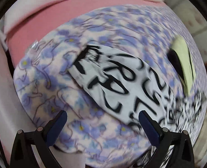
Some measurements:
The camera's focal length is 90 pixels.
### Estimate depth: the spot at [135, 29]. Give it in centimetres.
26.7 centimetres

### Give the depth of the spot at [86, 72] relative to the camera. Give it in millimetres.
193 millimetres

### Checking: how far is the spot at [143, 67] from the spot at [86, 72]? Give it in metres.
0.155 metres

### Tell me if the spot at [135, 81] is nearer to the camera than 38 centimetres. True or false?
true

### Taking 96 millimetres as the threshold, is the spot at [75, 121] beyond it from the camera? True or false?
true

